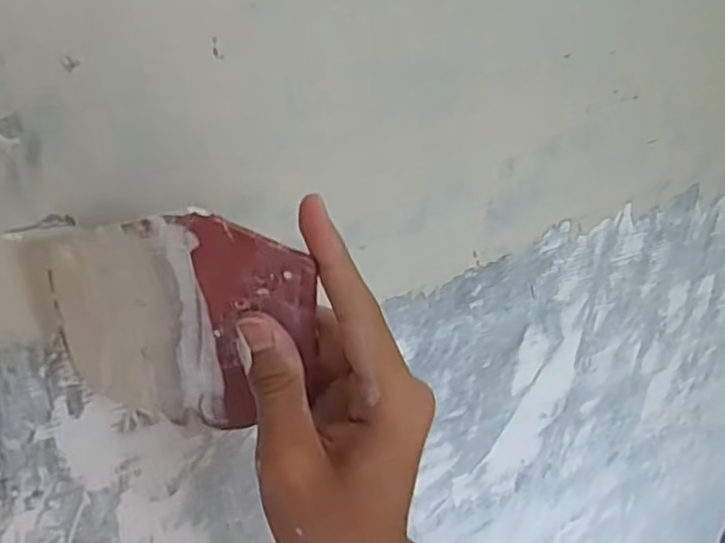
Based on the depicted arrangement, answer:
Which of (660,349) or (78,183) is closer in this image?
(78,183)

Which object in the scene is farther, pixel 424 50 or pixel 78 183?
pixel 424 50

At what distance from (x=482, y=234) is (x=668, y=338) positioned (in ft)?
0.971

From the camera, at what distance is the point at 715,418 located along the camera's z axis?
0.728 m

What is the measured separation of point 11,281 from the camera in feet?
0.924

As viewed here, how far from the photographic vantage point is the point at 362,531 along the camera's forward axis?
0.246m

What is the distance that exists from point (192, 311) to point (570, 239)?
29.6 cm

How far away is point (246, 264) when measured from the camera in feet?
0.816

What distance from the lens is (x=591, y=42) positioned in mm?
406

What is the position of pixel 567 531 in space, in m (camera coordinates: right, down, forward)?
(0.199, 0.252, 0.632)

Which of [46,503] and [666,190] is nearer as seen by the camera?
[46,503]

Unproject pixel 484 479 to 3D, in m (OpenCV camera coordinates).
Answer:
(0.097, 0.163, 0.519)

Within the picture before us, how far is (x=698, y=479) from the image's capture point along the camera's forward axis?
774 millimetres

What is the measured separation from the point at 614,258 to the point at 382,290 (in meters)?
0.221

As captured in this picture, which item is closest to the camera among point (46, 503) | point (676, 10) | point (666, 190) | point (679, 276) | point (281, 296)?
point (281, 296)

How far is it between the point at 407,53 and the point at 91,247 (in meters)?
0.180

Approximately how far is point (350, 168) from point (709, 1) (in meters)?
0.300

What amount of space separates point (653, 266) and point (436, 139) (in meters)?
0.275

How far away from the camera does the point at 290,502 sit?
9.67 inches

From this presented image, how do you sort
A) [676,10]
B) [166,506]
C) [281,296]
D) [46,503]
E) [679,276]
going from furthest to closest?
[679,276] → [676,10] → [166,506] → [46,503] → [281,296]

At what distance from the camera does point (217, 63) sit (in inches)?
11.48

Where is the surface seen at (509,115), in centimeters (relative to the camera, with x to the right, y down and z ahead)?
(8.8, -9.3, 39.5)

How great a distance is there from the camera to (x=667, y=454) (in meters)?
0.694
